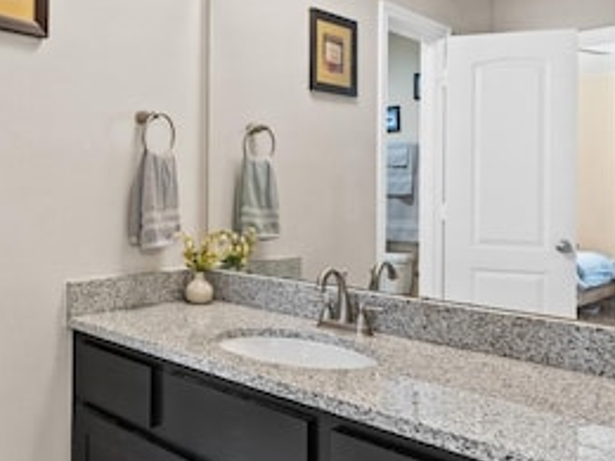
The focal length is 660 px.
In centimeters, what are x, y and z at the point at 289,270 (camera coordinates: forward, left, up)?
(216, 8, -13)

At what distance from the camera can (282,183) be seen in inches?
85.7

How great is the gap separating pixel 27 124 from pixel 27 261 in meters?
0.39

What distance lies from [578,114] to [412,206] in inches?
18.2

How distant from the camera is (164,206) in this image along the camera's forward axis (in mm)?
2054

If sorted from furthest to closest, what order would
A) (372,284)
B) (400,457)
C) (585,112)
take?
(372,284), (585,112), (400,457)

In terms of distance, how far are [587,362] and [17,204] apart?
4.61 ft

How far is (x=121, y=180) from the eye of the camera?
198 cm

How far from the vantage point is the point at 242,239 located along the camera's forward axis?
2.21 metres

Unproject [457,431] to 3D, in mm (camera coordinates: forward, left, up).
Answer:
(1171, -223, -321)

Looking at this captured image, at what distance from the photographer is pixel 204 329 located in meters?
1.80

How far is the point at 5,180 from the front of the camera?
5.43ft

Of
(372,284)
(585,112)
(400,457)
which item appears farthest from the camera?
(372,284)

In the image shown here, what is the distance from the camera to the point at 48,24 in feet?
5.66

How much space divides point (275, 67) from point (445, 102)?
0.57 metres

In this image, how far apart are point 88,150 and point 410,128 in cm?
93

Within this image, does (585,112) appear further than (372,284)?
No

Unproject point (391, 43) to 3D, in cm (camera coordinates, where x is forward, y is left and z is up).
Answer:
(195, -22, 53)

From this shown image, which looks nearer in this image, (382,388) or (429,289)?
(382,388)

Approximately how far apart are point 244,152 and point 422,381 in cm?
105

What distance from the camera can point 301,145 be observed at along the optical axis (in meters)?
2.15

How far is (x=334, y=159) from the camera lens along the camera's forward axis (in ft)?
6.85

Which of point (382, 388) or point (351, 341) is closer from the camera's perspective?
point (382, 388)
